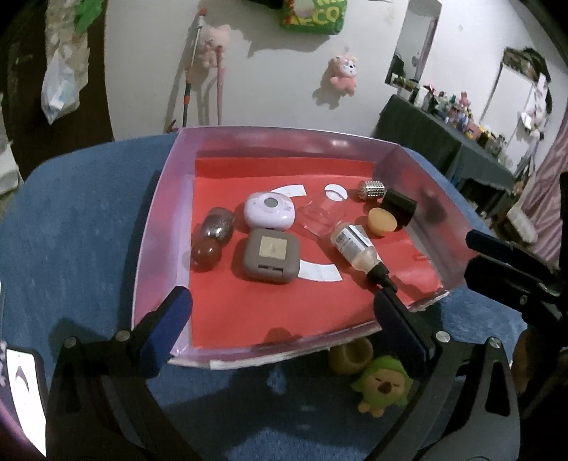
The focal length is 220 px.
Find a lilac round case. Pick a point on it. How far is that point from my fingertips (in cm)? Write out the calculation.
Where the fingertips would meet: at (281, 283), depth ≈ 13.1 cm
Lilac round case: at (269, 212), depth ≈ 20.4 cm
Forward = object depth − fingertip depth = 20.4 − 13.1 = 7.3 cm
Right of the fingertips ≈ -1.2 cm
Down from the fingertips ≈ -4.7 cm
Straight-line distance = √(forward² + right² + down²) = √(7.3² + (-1.2)² + (-4.7)²) = 8.8 cm
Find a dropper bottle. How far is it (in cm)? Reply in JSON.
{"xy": [357, 246], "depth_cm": 19.2}
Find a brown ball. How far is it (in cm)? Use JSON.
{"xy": [206, 254], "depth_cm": 16.6}
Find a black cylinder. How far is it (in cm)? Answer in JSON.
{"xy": [399, 206], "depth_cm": 23.9}
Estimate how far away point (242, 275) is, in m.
0.181
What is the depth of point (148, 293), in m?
0.102
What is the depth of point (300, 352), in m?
0.109
